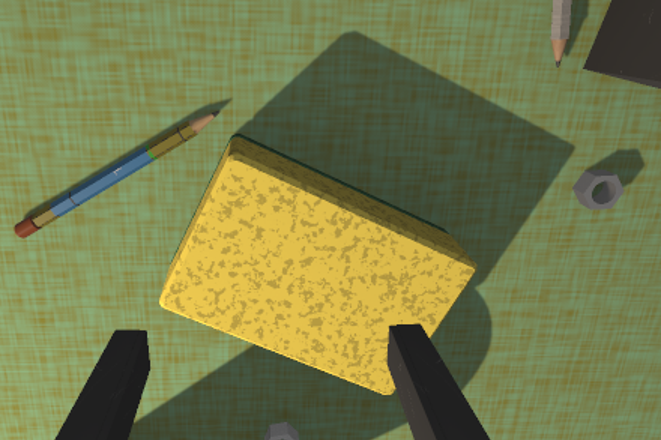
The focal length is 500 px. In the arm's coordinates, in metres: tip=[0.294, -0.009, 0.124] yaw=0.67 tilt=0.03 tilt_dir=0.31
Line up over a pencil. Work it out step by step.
Pencil: pixel (111, 176)
Going straight down, the gripper lands at: (260, 220)
Error right in the picture ≈ -0.063 m
Error up in the picture ≈ 0.010 m
Picture right, in the arm's axes = (cos(yaw), sin(yaw)) = (cos(0.67), sin(0.67)) = (0.784, 0.621)
Picture up, in the arm's axes = (-sin(yaw), cos(yaw)) = (-0.621, 0.784)
Move = error right × picture right + error up × picture up = -0.063 × (0.784, 0.621) + 0.010 × (-0.621, 0.784) = (-0.056, -0.031) m
Goal = tip + move = (0.294, -0.009) + (-0.056, -0.031) = (0.238, -0.040) m
Length of the move = √((-0.056)² + (-0.031)²) = 0.064 m
Lined up to begin with (within 0.02 m)? 0.064 ≥ 0.02, so no
